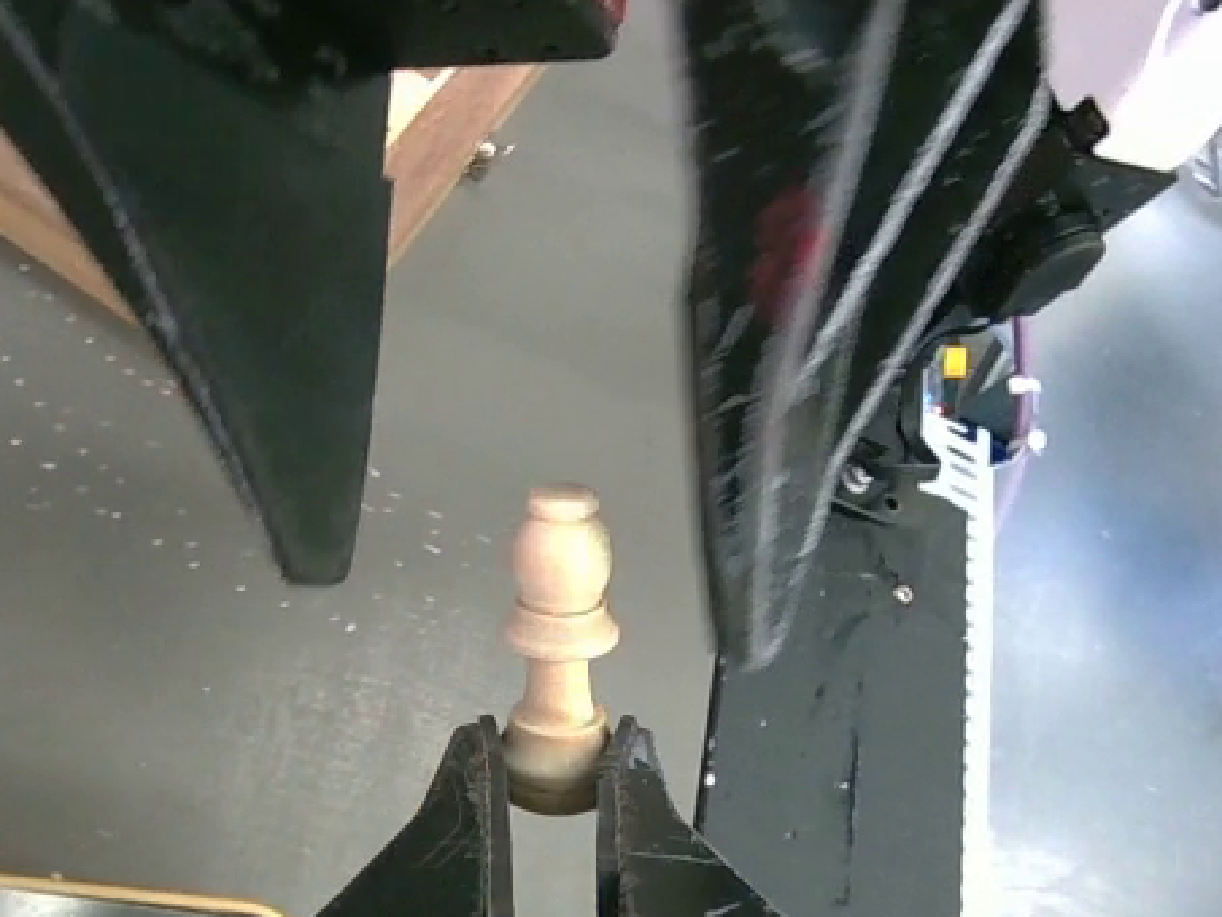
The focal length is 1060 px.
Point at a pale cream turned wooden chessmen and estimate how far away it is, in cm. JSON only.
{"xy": [559, 624], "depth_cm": 12.9}
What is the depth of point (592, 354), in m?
0.42
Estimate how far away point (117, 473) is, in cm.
32.4
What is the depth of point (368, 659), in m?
0.34
